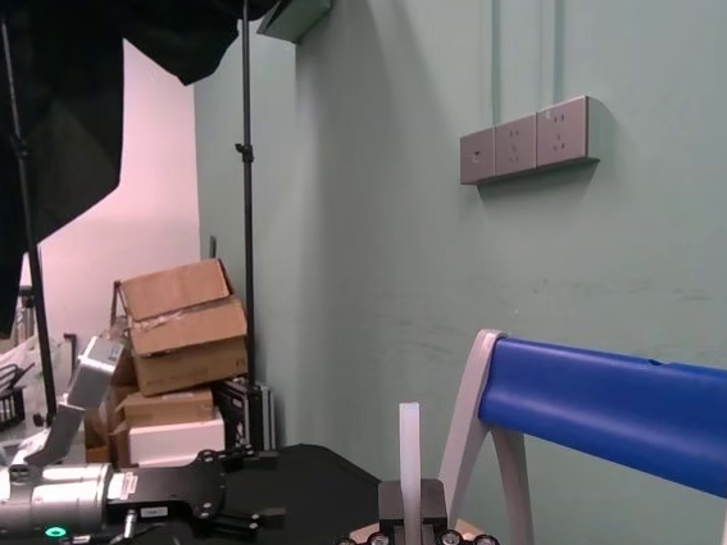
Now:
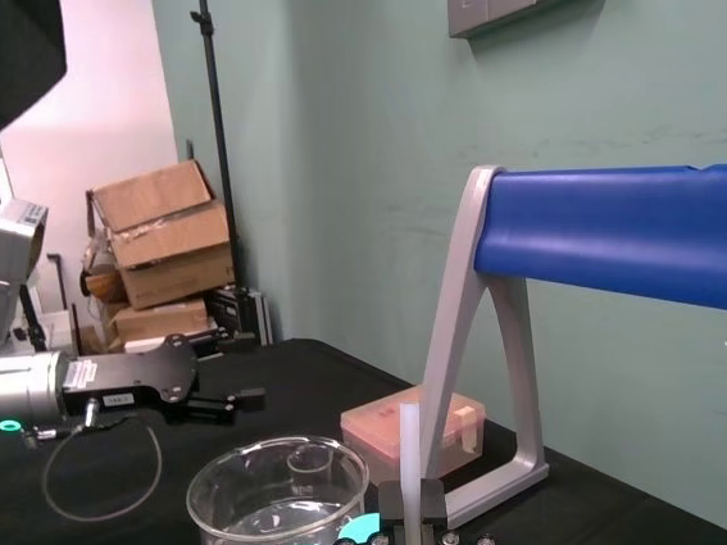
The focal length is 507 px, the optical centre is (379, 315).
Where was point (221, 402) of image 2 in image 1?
[246, 519]
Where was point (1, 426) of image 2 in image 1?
[48, 532]
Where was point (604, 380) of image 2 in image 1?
[599, 506]
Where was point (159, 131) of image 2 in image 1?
[186, 226]
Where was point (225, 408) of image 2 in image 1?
[249, 526]
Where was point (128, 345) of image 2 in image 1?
[134, 432]
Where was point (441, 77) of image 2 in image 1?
[452, 214]
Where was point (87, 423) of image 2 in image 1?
[126, 534]
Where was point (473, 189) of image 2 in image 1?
[479, 349]
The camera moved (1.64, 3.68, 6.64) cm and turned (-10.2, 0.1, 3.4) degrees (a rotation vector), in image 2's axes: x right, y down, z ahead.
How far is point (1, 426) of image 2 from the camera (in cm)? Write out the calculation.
Match in image 1: (48, 532)
Lens distortion: small
With the camera's turn undone = (48, 532) rotated by (10.2, -0.1, -3.4) degrees = (77, 450)
Shift in x = 77 - 1 = 76 px
Pixels from centre = 77 - 379 = -302 px
Depth = (focal length * move right - pixels from centre * move ahead) / shift = (507 * 1.64 - (-302) * 6.64) / 76 = (831.48 - (-2005.28)) / 76 = 2836.76 / 76 = 37.3 cm
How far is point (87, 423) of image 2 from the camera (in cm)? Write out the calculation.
Match in image 1: (126, 534)
Lens distortion: small
With the camera's turn undone = (126, 534) rotated by (10.2, -0.1, -3.4) degrees = (150, 447)
Shift in x = 150 - 87 = 63 px
Pixels from centre = 150 - 379 = -229 px
Depth = (focal length * move right - pixels from centre * move ahead) / shift = (507 * 1.64 - (-229) * 6.64) / 63 = (831.48 - (-1520.56)) / 63 = 2352.04 / 63 = 37.3 cm
